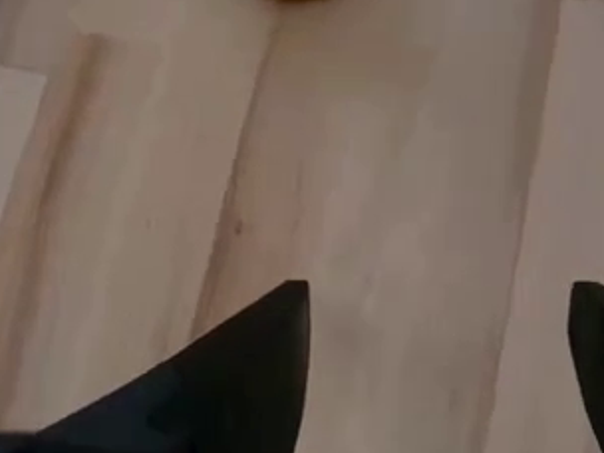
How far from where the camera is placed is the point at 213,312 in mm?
295

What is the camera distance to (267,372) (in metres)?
0.080

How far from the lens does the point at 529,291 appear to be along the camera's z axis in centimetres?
29.1

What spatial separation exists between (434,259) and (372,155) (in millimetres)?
57

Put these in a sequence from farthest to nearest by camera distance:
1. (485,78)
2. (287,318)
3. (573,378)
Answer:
1. (485,78)
2. (573,378)
3. (287,318)

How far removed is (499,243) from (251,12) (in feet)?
0.536

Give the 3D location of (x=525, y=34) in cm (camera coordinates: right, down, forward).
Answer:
(11.2, -9.7, 31.0)

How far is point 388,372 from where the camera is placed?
0.288 metres

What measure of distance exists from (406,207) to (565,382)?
10.9 cm

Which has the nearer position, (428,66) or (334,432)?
(334,432)

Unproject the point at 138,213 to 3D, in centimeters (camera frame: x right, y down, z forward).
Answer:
(-7.3, -0.6, 30.2)

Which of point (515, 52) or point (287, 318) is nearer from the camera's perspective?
point (287, 318)

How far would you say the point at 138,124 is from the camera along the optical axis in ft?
1.012

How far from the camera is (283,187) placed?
0.991ft

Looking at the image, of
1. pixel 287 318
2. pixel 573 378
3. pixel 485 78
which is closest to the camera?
pixel 287 318

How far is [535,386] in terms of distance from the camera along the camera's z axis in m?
0.285

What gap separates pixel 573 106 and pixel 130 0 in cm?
22.2

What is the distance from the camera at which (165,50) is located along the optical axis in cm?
31.3

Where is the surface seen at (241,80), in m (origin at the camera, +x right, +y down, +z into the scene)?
(-0.028, -0.069, 0.310)

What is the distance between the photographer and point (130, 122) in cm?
30.9

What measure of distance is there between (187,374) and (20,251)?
0.253 meters
